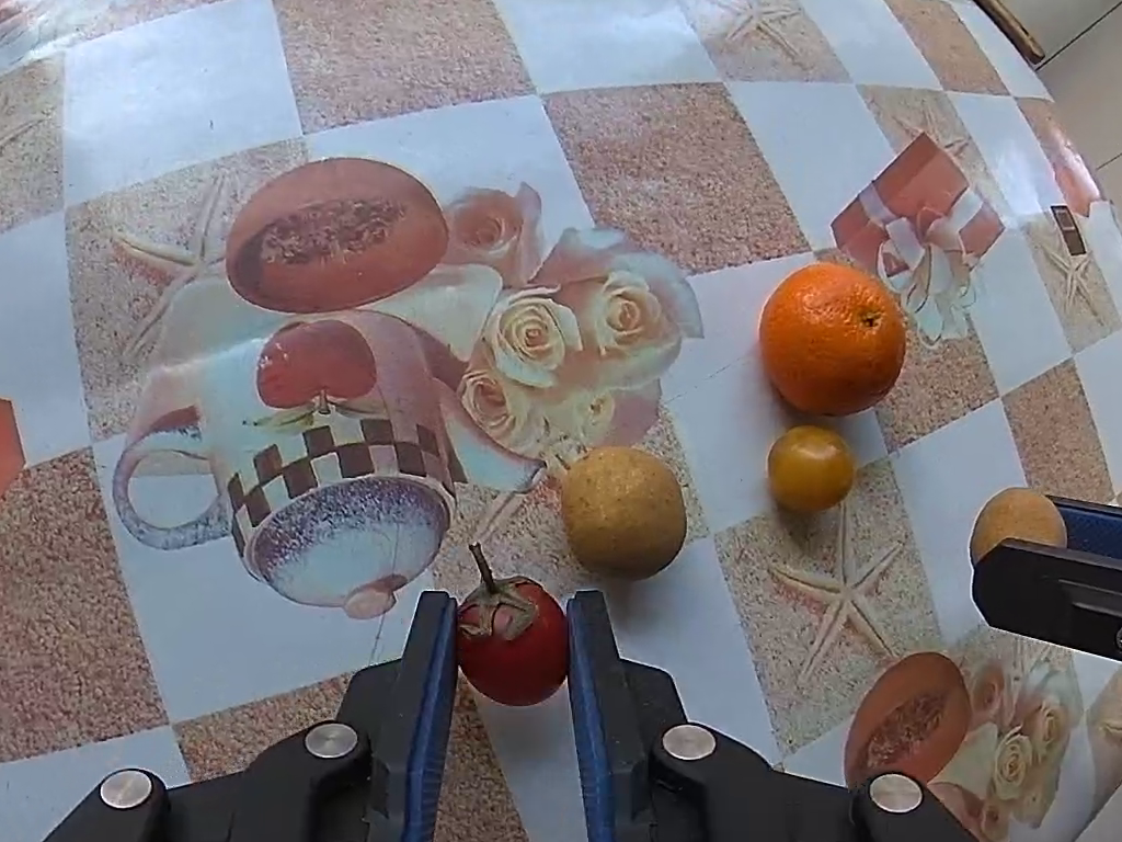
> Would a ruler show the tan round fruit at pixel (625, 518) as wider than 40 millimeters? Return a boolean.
False
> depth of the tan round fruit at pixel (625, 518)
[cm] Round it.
~13 centimeters.
